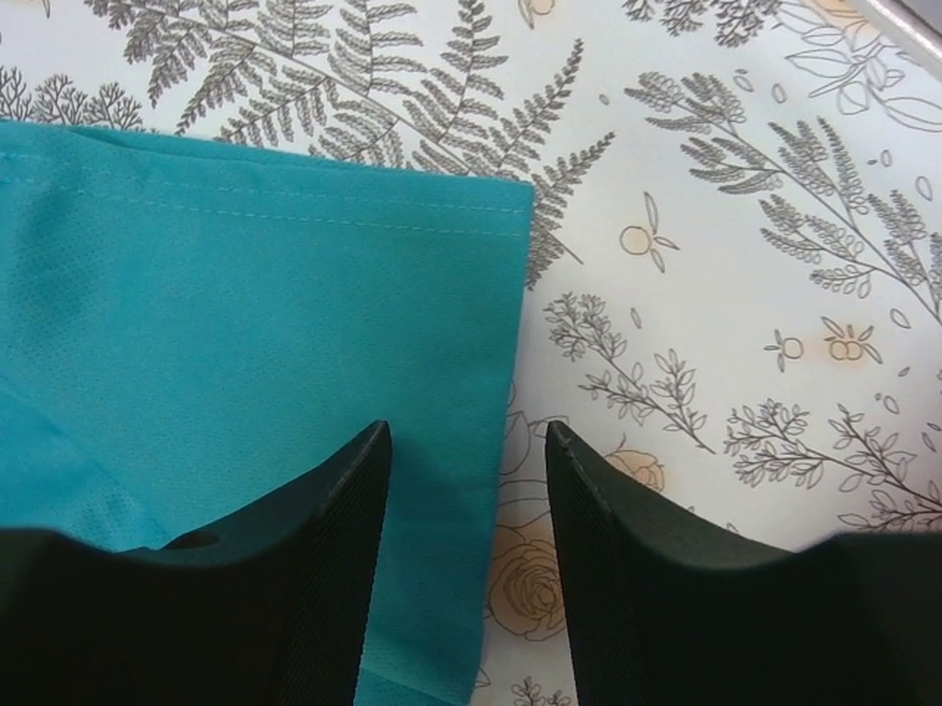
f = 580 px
Compute the lateral displacement of the teal cloth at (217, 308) from the center of the fingertips. Measure in cm. A rough figure will do. Format: JSON Use signs: + is right. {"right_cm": -7}
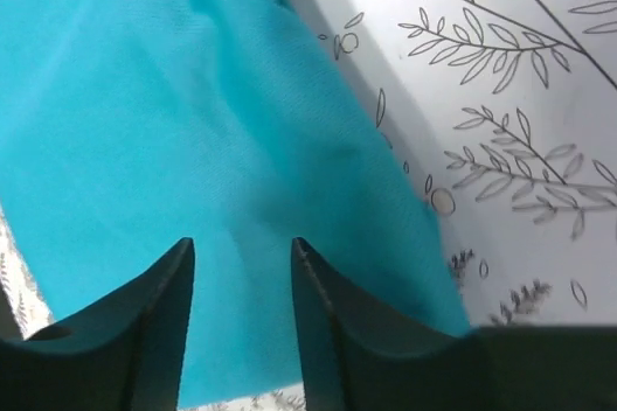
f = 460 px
Compute the lateral displacement of the teal cloth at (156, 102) from the center of the fingertips. Measure in cm. A rough figure will do. Format: JSON Count right as positive. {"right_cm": -3}
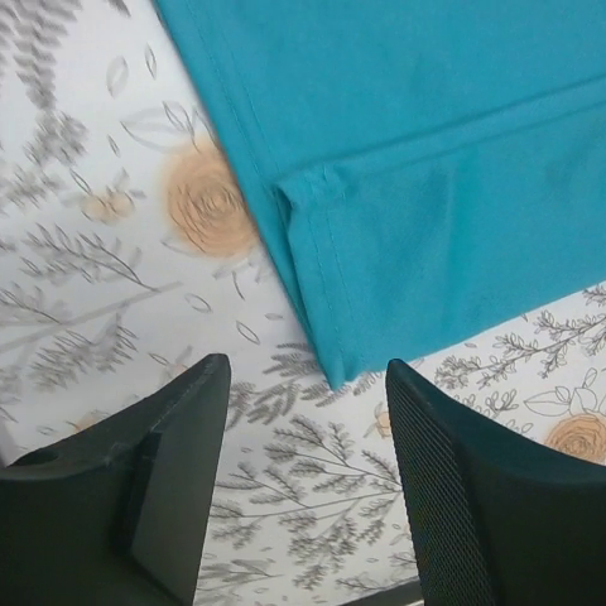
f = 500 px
Compute the lateral displacement of the teal cloth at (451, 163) from the center of the fingertips. Measure in cm. A rough figure will do. Format: JSON Count right as positive. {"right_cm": 6}
